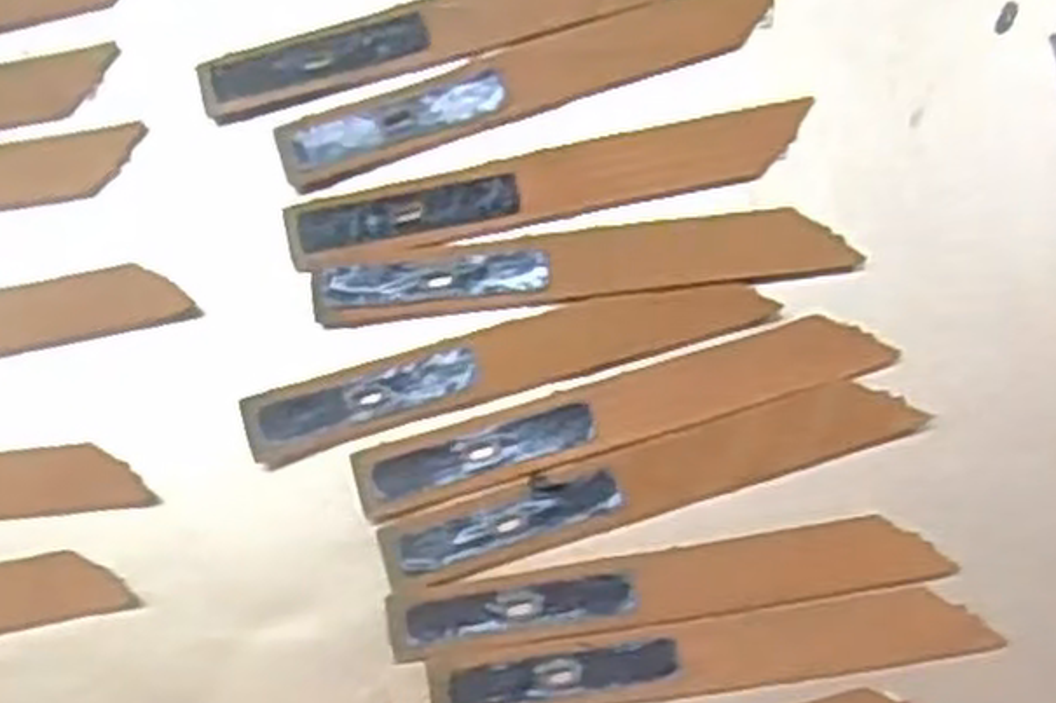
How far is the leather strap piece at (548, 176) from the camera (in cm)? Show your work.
Opposite edges: (287, 238), (799, 133)
Actual span ≈ 12.4 cm
Span in the image = sqrt((799 - 287)^2 + (238 - 133)^2) = 523 px
Focal length ≈ 1290 px
Distance from the camera = focal length * actual span / span in the image = 1290 * 12.4 / 523 = 30.6 cm
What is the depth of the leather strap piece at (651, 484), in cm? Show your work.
Opposite edges: (383, 564), (903, 400)
Actual span ≈ 12.6 cm
Span in the image = sqrt((903 - 383)^2 + (564 - 400)^2) = 545 px
Distance from the camera = focal length * actual span / span in the image = 1290 * 12.6 / 545 = 29.8 cm
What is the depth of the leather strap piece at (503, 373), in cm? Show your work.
Opposite edges: (247, 439), (751, 287)
Actual span ≈ 12.4 cm
Span in the image = sqrt((751 - 247)^2 + (439 - 287)^2) = 526 px
Distance from the camera = focal length * actual span / span in the image = 1290 * 12.4 / 526 = 30.4 cm
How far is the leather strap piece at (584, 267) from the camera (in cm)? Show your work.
Opposite edges: (314, 293), (845, 238)
Actual span ≈ 12.6 cm
Span in the image = sqrt((845 - 314)^2 + (293 - 238)^2) = 534 px
Distance from the camera = focal length * actual span / span in the image = 1290 * 12.6 / 534 = 30.4 cm
